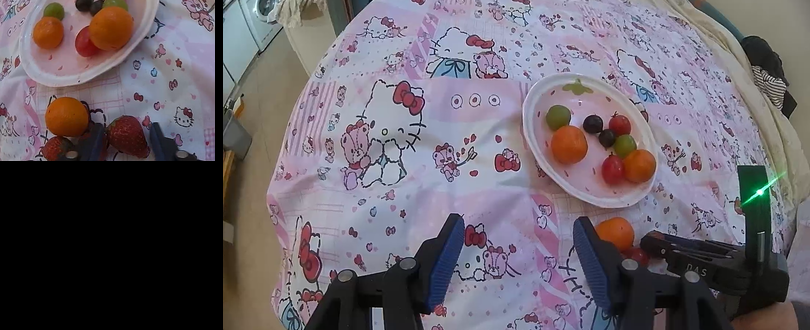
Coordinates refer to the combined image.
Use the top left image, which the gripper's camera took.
Q1. Edge to edge, how wide is the red strawberry at (127, 137) (centimeters)? Round it.
A1. Looks like 3 cm.

Q2. Which of the red strawberry at (127, 137) and the plate at (42, 71) is at the greater distance from the camera?
A2. Probably the plate.

Q3. how far away is the orange at (67, 116) from the camera in this shot
Measure in centimeters. Round it.
A3. Around 12 cm.

Q4. Estimate, in the real 3D scene, the distance from the blanket at (205, 55) to the red strawberry at (127, 137). Measure in centimeters. Round it.
A4. Roughly 10 cm in a straight line.

